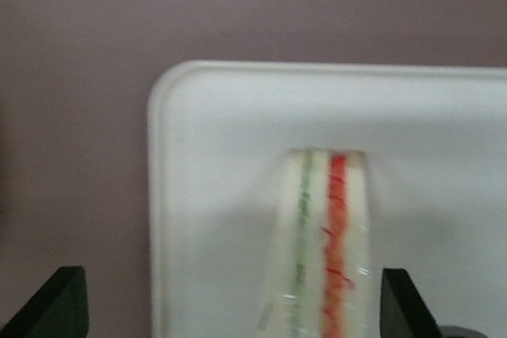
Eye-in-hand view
left or right from the gripper to the sandwich: right
Cam view up-or-down from the tool axis for the sandwich: down
depth at the sandwich: 287 mm
